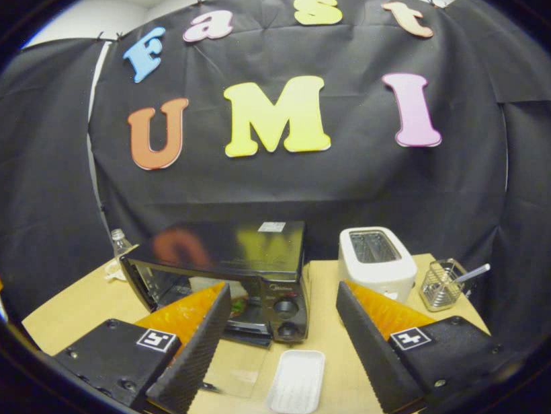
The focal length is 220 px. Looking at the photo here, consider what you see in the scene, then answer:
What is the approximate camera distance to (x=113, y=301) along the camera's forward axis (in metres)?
0.403

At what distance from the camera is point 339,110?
0.589 metres

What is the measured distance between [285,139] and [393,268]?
0.533 meters

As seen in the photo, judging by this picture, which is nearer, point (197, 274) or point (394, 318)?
point (394, 318)

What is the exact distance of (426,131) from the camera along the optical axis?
0.510 meters

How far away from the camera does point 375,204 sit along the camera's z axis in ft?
2.023

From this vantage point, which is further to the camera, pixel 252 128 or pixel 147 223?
pixel 147 223

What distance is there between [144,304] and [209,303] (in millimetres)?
372

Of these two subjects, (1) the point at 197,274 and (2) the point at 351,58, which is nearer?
(1) the point at 197,274

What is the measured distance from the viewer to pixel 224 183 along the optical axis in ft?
2.361

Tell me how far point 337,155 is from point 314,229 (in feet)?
0.893

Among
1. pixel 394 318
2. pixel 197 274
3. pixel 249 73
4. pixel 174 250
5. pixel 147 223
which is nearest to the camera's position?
pixel 394 318

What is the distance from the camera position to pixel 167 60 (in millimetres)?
612

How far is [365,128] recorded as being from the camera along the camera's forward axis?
0.577 metres

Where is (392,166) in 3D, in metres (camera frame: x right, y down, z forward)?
(0.356, -0.138, 0.576)

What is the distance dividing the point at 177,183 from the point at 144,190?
0.187 metres

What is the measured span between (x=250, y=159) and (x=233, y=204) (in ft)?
0.596

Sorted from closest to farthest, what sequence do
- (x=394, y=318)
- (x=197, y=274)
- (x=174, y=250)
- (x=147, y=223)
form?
(x=394, y=318), (x=197, y=274), (x=174, y=250), (x=147, y=223)

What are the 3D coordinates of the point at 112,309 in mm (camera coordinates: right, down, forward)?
(-421, 305, 368)

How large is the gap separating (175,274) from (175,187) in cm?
45.3

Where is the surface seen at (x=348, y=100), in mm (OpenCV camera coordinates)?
(230, -378, 572)

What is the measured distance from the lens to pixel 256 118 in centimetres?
66.1

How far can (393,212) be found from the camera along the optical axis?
0.607m
